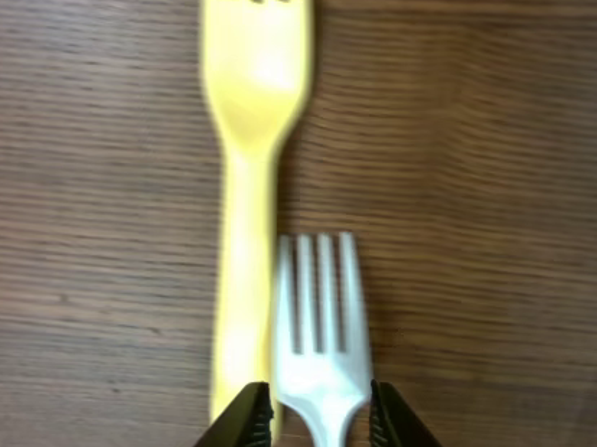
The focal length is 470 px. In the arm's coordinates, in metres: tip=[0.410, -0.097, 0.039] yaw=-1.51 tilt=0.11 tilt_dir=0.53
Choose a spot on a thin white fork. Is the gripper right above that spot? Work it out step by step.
Thin white fork: at (320, 366)
Spot straight below the gripper: (327, 313)
Offset right in the picture ≈ -0.002 m
Offset up in the picture ≈ -0.014 m
Picture right, in the arm's axes = (cos(yaw), sin(yaw)) = (cos(-1.51), sin(-1.51)) = (0.061, -0.998)
Picture up, in the arm's axes = (-sin(yaw), cos(yaw)) = (0.998, 0.061)
Move = offset right * picture right + offset up * picture up = -0.002 * (0.061, -0.998) + (-0.014) * (0.998, 0.061) = (-0.014, 0.001) m
Target = tip + move = (0.410, -0.097) + (-0.014, 0.001) = (0.396, -0.096) m
Length of the move = sqrt((-0.014)^2 + 0.001^2) = 0.014 m
Lined up (within 0.02 m)? 0.014 < 0.02, so yes
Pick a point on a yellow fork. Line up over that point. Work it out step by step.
Yellow fork: at (257, 9)
Spot straight below the gripper: (327, 313)
Offset right in the picture ≈ -0.017 m
Offset up in the picture ≈ 0.076 m
Picture right, in the arm's axes = (cos(yaw), sin(yaw)) = (cos(-1.51), sin(-1.51)) = (0.061, -0.998)
Picture up, in the arm's axes = (-sin(yaw), cos(yaw)) = (0.998, 0.061)
Move = offset right * picture right + offset up * picture up = -0.017 * (0.061, -0.998) + 0.076 * (0.998, 0.061) = (0.075, 0.022) m
Target = tip + move = (0.410, -0.097) + (0.075, 0.022) = (0.485, -0.075) m
Length of the move = sqrt(0.075^2 + 0.022^2) = 0.078 m
Lined up to begin with (within 0.02 m)? 0.078 >= 0.02, so no
